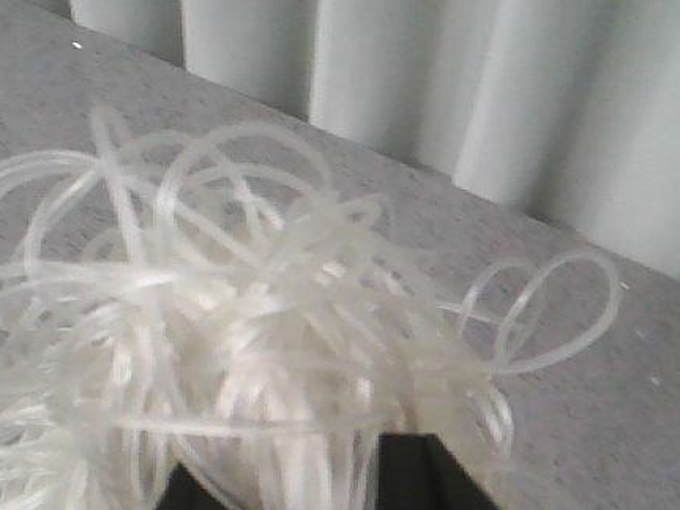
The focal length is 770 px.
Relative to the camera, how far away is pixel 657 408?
46.4 centimetres

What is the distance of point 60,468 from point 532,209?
1.467ft

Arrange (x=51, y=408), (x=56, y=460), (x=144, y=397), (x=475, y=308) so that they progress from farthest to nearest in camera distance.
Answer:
(x=475, y=308), (x=56, y=460), (x=51, y=408), (x=144, y=397)

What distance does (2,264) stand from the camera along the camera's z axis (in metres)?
0.492

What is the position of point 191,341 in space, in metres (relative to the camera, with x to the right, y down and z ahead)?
(-0.025, 0.014, 0.128)

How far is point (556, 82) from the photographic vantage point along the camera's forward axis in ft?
1.731

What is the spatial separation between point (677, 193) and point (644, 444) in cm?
17.0

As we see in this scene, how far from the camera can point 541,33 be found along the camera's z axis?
0.503 m

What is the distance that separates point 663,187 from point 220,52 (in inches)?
14.25

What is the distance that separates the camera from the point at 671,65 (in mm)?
489

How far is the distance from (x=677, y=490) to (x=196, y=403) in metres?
0.381

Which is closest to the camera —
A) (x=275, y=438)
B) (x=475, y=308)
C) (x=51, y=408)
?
(x=275, y=438)

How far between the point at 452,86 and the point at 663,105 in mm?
144

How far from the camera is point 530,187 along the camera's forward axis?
589 millimetres

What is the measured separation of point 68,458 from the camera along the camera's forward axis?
0.699 ft

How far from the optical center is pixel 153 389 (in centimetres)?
12.5

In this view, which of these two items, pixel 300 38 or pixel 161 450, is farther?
pixel 300 38

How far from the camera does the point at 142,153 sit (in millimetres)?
606

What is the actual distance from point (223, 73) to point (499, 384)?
1.205ft

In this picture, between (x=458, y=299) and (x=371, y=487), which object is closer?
(x=371, y=487)

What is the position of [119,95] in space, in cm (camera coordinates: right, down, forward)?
(-18.5, -13.3, 64.7)

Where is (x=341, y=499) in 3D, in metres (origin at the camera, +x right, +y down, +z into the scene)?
(0.000, 0.032, 0.100)

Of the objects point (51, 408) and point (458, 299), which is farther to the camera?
point (458, 299)
